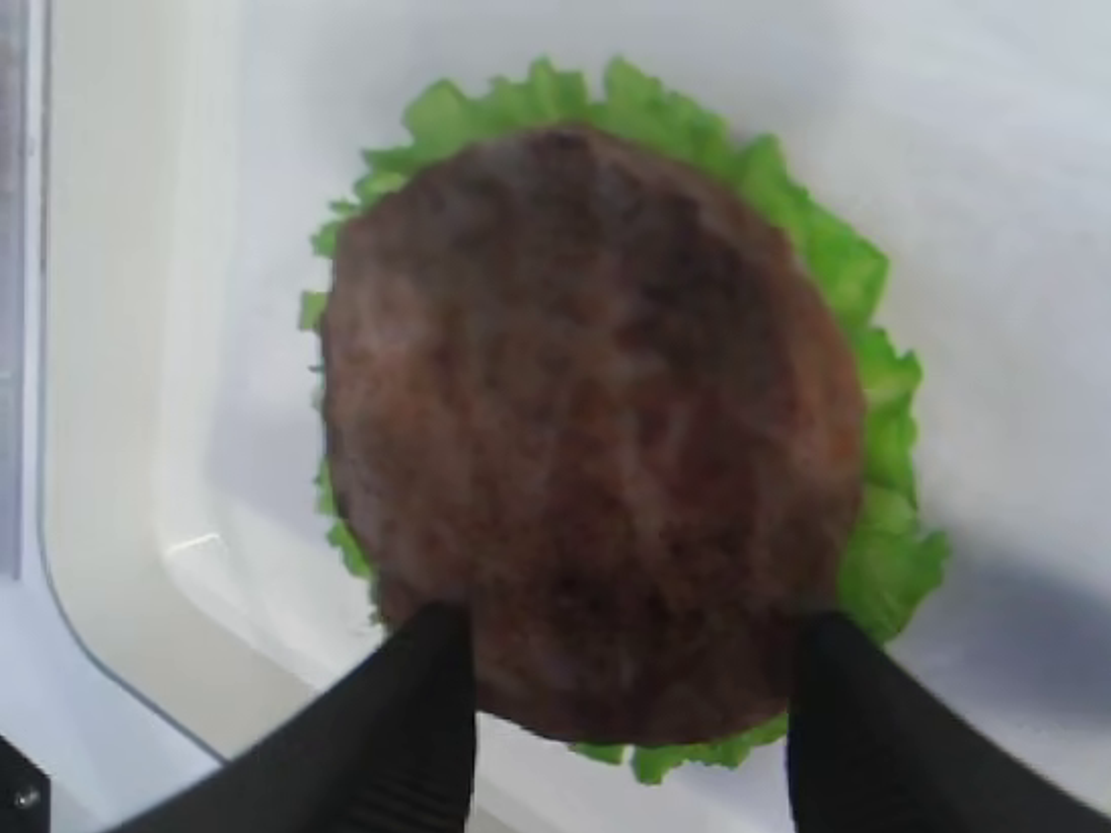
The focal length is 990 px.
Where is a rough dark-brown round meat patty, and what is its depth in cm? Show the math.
Location: (593, 396)
Edge pixels: (593, 132), (593, 740)
Size in pixels = 740 - 132 = 608 px
Physical size: about 8.2 cm
Depth = focal length * physical size / size in pixels = 990 * 8.2 / 608 = 13.4 cm
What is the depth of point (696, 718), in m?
0.14
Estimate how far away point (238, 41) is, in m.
0.20
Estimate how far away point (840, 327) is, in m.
0.13
